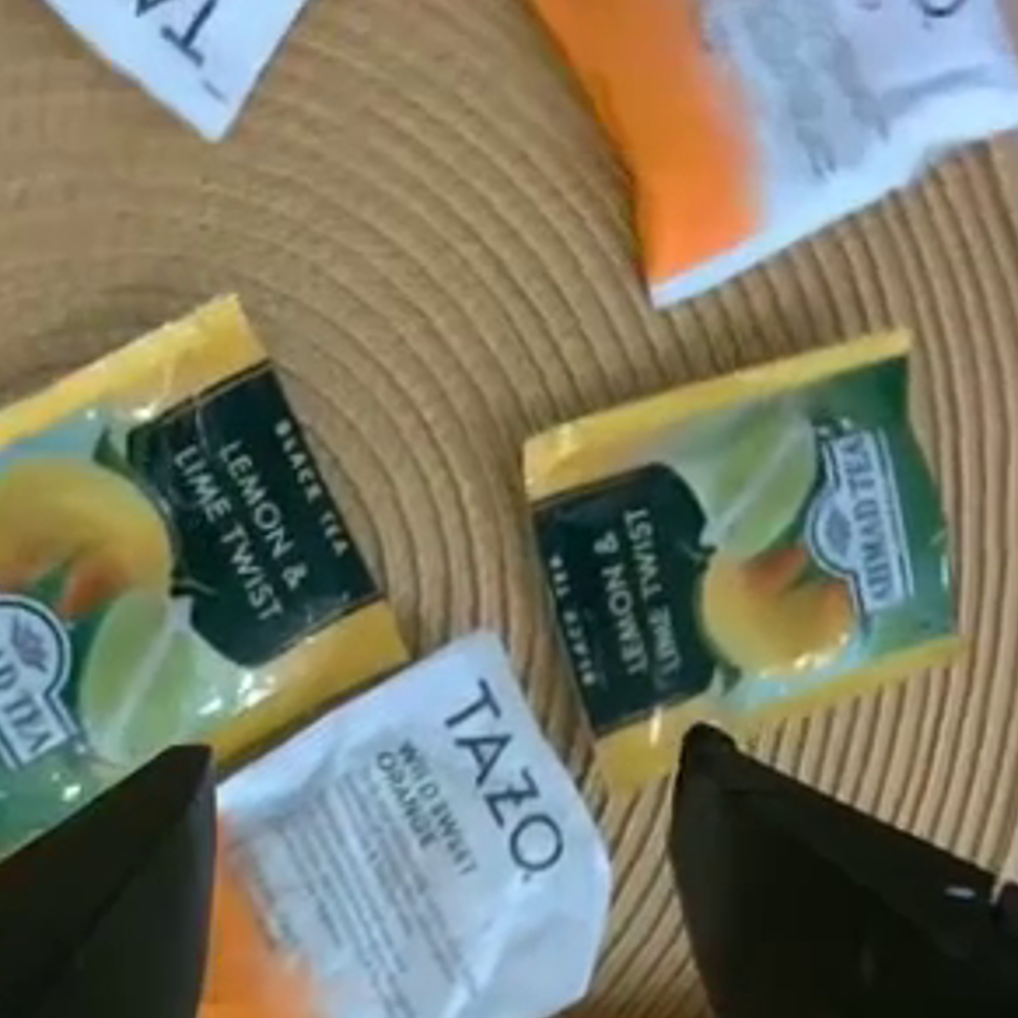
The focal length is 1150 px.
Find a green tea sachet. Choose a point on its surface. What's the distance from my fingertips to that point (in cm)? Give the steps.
Where the fingertips would meet: pixel (470, 808), depth ≈ 10.9 cm
Green tea sachet: pixel (739, 515), depth ≈ 20.1 cm
Ahead = object depth - fingertip depth = 20.1 - 10.9 = 9.2 cm
Right of the fingertips ≈ 5.7 cm
Down from the fingertips ≈ -3.6 cm
Straight-line distance = √(ahead² + right² + down²) = √(9.2² + 5.7² + (-3.6)²) = 11.4 cm
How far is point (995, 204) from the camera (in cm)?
21.4
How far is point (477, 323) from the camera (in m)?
0.19
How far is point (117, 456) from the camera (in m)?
0.17
